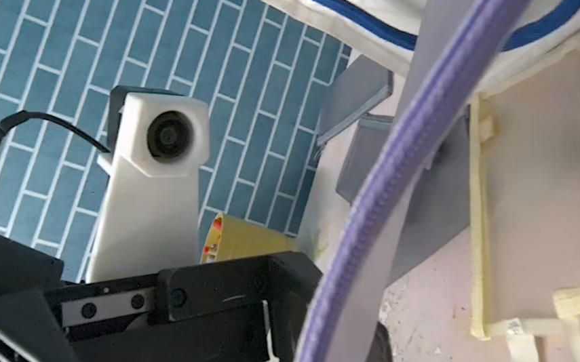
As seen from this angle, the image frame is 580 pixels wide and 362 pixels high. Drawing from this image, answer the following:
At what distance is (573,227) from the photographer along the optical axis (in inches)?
13.29

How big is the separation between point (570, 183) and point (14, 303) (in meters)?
0.362

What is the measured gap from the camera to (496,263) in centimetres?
39.6

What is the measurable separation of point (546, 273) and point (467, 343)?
0.092 m

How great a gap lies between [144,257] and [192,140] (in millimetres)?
50

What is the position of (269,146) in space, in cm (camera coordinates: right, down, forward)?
(-3.9, -6.3, 86.5)

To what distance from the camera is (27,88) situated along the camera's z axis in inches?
28.57

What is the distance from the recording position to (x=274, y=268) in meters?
0.217

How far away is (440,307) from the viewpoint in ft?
1.458

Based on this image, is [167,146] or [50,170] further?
[50,170]

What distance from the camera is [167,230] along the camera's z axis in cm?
19.7

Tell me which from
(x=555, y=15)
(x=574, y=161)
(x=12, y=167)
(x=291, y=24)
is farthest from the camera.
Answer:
(x=291, y=24)

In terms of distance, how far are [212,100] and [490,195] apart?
0.536m

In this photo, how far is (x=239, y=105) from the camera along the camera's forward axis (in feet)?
2.753

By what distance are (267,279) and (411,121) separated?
0.170 meters

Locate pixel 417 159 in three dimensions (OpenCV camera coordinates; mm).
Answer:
(17, -3, 61)

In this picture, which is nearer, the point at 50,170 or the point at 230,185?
the point at 50,170

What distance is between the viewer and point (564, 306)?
1.018 feet

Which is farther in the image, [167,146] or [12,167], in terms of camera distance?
[12,167]

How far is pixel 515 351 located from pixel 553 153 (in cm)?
14.6

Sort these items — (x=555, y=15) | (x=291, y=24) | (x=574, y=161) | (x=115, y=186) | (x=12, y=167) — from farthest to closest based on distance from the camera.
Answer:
1. (x=291, y=24)
2. (x=12, y=167)
3. (x=574, y=161)
4. (x=555, y=15)
5. (x=115, y=186)

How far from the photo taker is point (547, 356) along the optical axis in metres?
0.333

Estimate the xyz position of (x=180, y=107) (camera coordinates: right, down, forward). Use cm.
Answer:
(-4.4, -2.8, 18.0)
